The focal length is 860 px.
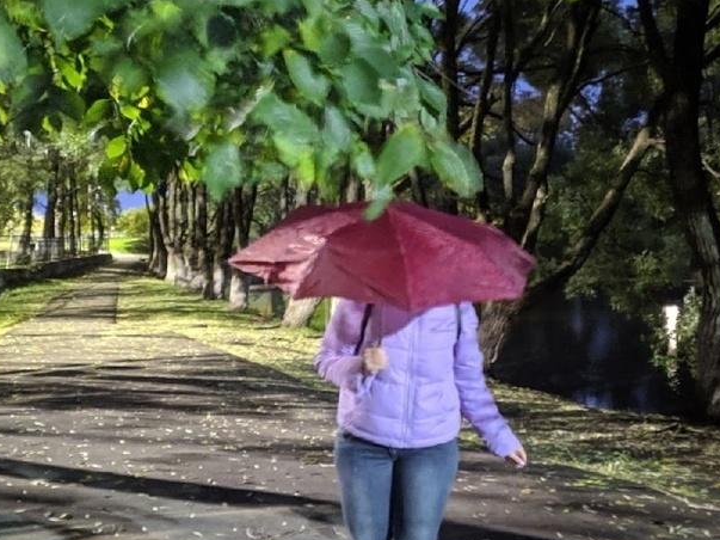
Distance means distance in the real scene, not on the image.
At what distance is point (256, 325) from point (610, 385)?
16.3 metres

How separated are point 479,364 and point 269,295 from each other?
24400mm

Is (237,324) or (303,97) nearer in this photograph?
(303,97)

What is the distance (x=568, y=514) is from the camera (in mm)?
6135

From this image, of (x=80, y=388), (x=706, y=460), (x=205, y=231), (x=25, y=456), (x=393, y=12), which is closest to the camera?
(x=393, y=12)

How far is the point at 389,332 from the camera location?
3.34 metres

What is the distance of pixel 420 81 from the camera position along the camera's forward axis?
7.68 ft

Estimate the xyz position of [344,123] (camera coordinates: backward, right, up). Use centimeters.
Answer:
(-206, -4, 35)

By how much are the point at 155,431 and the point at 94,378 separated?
152 inches

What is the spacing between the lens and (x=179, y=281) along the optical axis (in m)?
40.8

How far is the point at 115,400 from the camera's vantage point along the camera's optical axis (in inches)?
390

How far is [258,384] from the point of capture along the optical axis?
1173cm

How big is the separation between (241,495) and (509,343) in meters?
36.8

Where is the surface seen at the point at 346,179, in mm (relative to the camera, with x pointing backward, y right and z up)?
(-16246, -270, 1713)

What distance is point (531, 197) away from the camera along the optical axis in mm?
13827

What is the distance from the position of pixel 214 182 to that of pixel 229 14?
0.46 meters

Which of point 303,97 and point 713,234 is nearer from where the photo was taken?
point 303,97

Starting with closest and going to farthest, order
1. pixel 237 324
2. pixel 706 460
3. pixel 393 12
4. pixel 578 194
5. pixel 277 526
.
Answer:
pixel 393 12
pixel 277 526
pixel 706 460
pixel 237 324
pixel 578 194

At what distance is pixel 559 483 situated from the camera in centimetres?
702

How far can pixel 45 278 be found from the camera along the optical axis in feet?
145

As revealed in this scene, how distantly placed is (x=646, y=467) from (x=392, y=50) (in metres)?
6.52

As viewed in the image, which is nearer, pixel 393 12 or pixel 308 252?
pixel 393 12

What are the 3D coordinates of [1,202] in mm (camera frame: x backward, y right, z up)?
(-32038, -13790, 2597)
